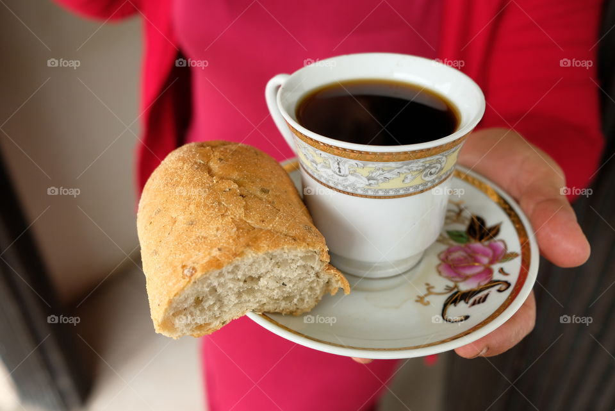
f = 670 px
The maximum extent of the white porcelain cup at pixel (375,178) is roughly 9.1 cm.
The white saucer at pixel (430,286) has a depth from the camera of 28.6 cm.
